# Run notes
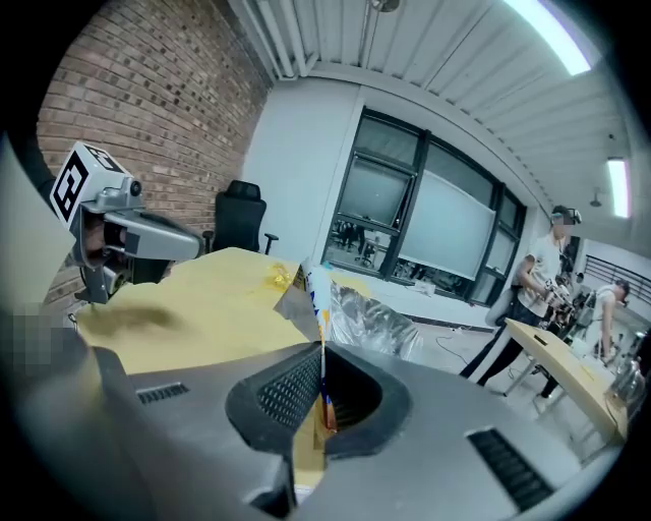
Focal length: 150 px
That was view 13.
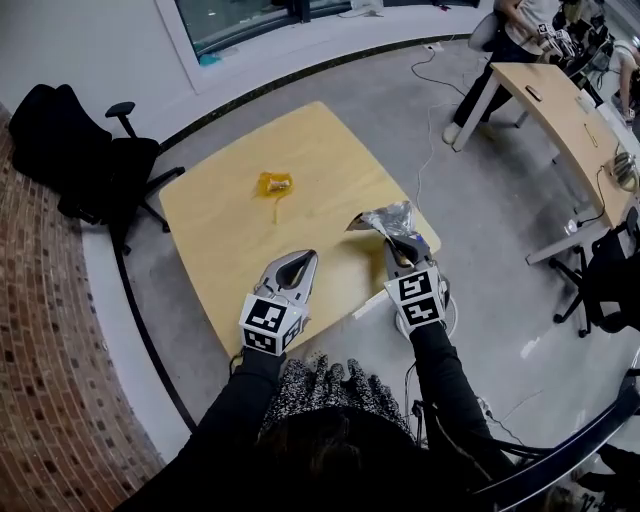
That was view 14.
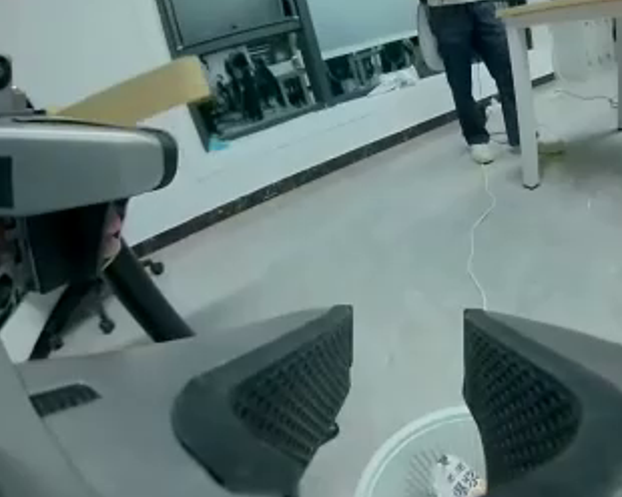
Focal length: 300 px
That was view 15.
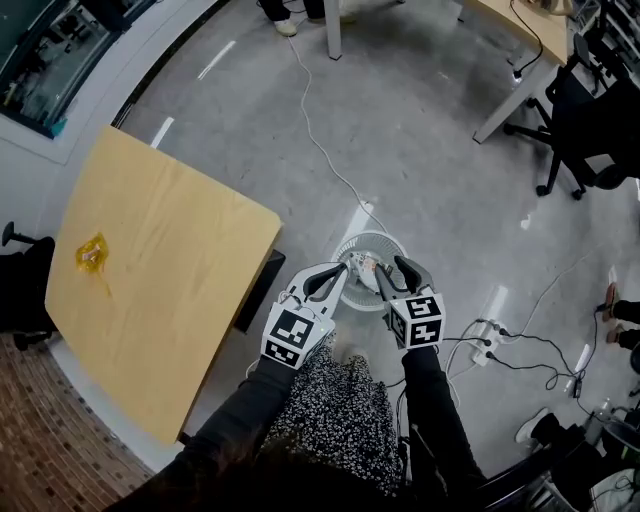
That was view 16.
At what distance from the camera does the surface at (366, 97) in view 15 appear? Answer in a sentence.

The surface at (366, 97) in view 15 sits about 2.08 m away.

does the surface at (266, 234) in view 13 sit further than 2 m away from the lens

no

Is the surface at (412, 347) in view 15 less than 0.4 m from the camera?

no

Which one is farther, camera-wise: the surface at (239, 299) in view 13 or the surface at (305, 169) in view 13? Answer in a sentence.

The surface at (305, 169) in view 13 lies farther out.

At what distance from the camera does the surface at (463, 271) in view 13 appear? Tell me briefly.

Roughly 2.03 m.

